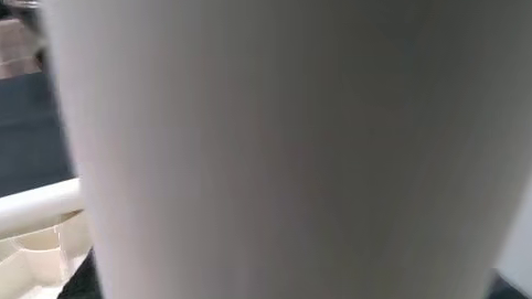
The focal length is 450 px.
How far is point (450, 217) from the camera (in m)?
0.05
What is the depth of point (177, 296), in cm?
5.7
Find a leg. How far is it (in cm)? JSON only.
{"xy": [289, 169], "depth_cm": 4.7}
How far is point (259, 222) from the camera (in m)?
0.05
